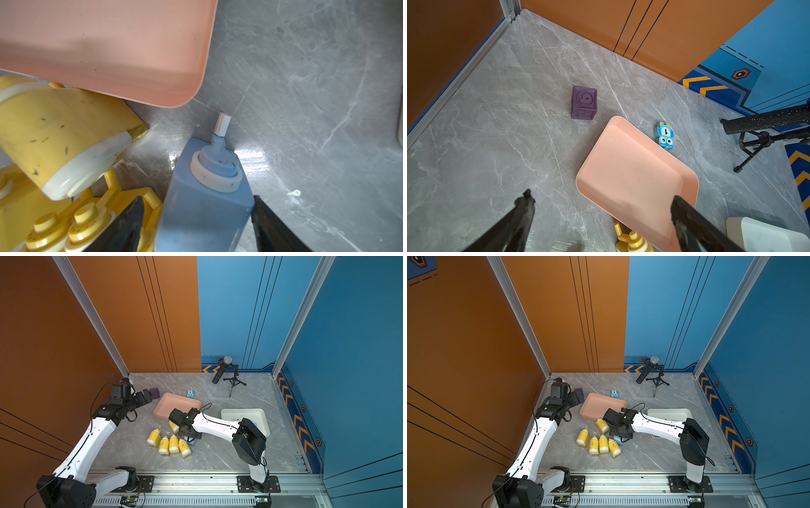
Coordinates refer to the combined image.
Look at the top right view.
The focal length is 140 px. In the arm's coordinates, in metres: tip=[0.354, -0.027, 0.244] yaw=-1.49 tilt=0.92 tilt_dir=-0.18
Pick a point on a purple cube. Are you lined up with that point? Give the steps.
Purple cube: at (584, 102)
Going straight down, the gripper lands at: (570, 194)
Error right in the picture ≈ 0.008 m
Error up in the picture ≈ 0.176 m
Picture right, in the arm's axes = (cos(yaw), sin(yaw)) = (cos(-1.49), sin(-1.49)) = (0.081, -0.997)
Picture up, in the arm's axes = (-sin(yaw), cos(yaw)) = (0.997, 0.081)
Move = error right × picture right + error up × picture up = 0.008 × (0.081, -0.997) + 0.176 × (0.997, 0.081) = (0.176, 0.006) m
Target = tip + move = (0.354, -0.027) + (0.176, 0.006) = (0.530, -0.021) m
Distance to move = √(0.176² + 0.006²) = 0.176 m
Lined up (within 0.02 m)? 0.176 ≥ 0.02, so no
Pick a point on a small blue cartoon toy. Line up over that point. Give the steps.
Small blue cartoon toy: at (664, 135)
Going straight down, the gripper lands at: (570, 194)
Error right in the picture ≈ 0.245 m
Error up in the picture ≈ 0.137 m
Picture right, in the arm's axes = (cos(yaw), sin(yaw)) = (cos(-1.49), sin(-1.49)) = (0.081, -0.997)
Picture up, in the arm's axes = (-sin(yaw), cos(yaw)) = (0.997, 0.081)
Move = error right × picture right + error up × picture up = 0.245 × (0.081, -0.997) + 0.137 × (0.997, 0.081) = (0.156, -0.233) m
Target = tip + move = (0.354, -0.027) + (0.156, -0.233) = (0.510, -0.260) m
Distance to move = √(0.156² + (-0.233)²) = 0.280 m
Lined up already (within 0.02 m)? 0.280 ≥ 0.02, so no
